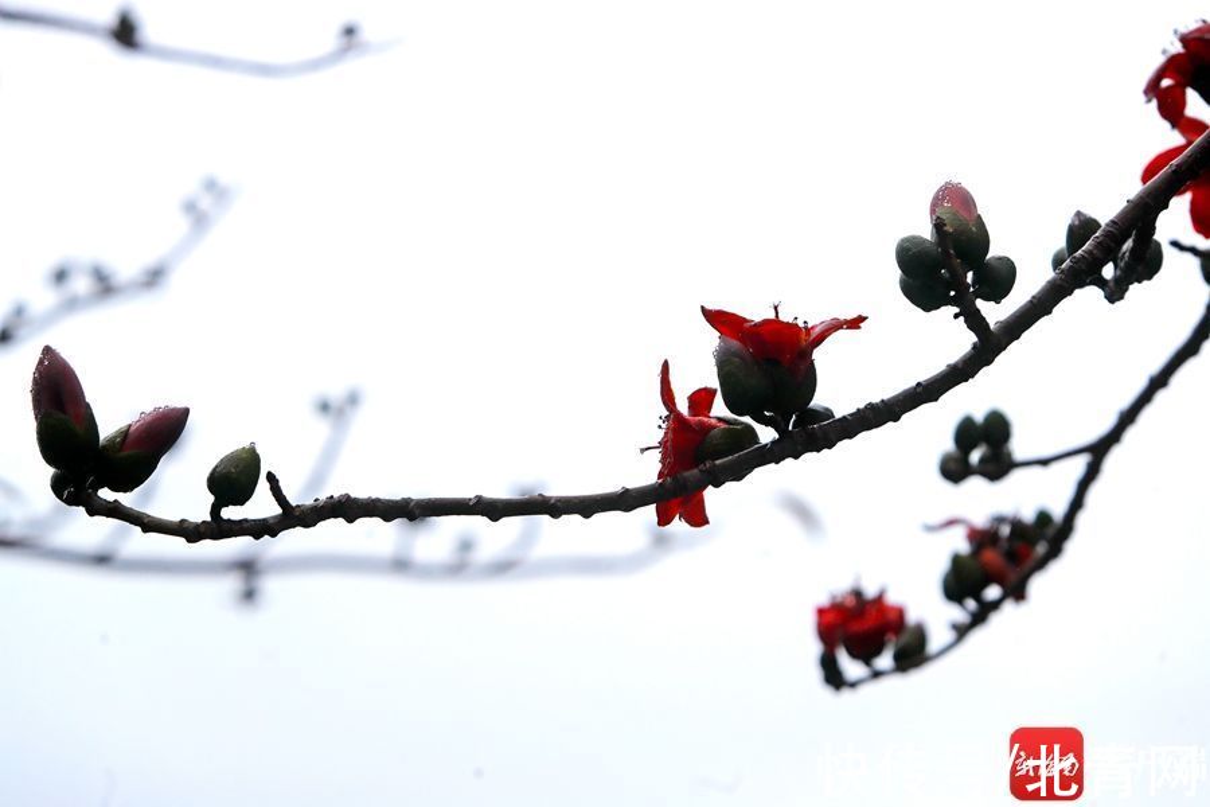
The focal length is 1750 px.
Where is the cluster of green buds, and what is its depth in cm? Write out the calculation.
Pixel: (952, 254)
Edges: (947, 304), (959, 184)
Apparent size = √((959 - 947)² + (304 - 184)²) = 121 px
True size ≈ 6.1 cm
Distance from the camera = focal length × true size / apparent size = 1750 × 6.1 / 121 = 88.2 cm
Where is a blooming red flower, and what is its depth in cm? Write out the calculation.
Pixel: (683, 449)
Edges: (667, 361), (682, 519)
Apparent size = √((682 - 667)² + (519 - 361)²) = 159 px
True size ≈ 8.2 cm
Distance from the camera = focal length × true size / apparent size = 1750 × 8.2 / 159 = 90.3 cm
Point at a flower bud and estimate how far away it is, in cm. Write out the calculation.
Pixel: (62, 416)
Edges: (46, 346), (77, 474)
Apparent size = √((77 - 46)² + (474 - 346)²) = 132 px
True size ≈ 6.4 cm
Distance from the camera = focal length × true size / apparent size = 1750 × 6.4 / 132 = 84.8 cm
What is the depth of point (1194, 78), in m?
0.998
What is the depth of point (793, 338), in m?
0.867
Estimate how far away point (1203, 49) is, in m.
0.989
